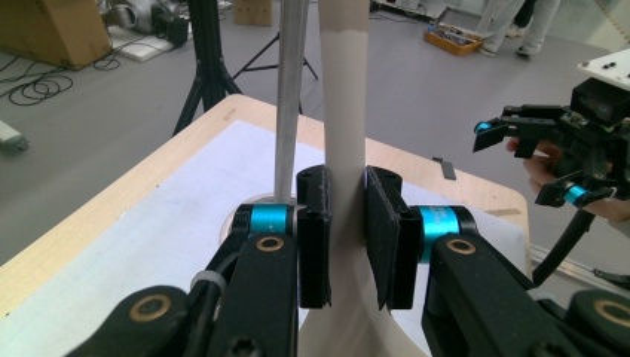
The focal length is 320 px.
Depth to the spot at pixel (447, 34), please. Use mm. Approximately 2732 mm
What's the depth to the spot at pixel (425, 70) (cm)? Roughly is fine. Approximately 234 cm
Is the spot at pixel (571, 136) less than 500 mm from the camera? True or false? True
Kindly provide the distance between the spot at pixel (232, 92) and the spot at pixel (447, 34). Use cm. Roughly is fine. Approximately 216 cm
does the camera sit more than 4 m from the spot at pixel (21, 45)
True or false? False
